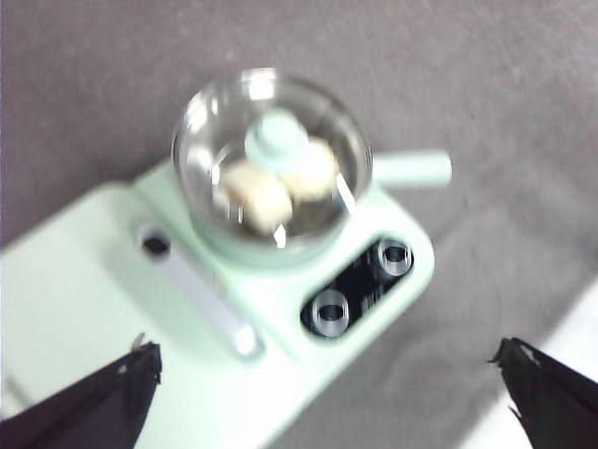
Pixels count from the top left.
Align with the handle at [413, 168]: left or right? Right
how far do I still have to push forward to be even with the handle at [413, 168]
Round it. 12 inches
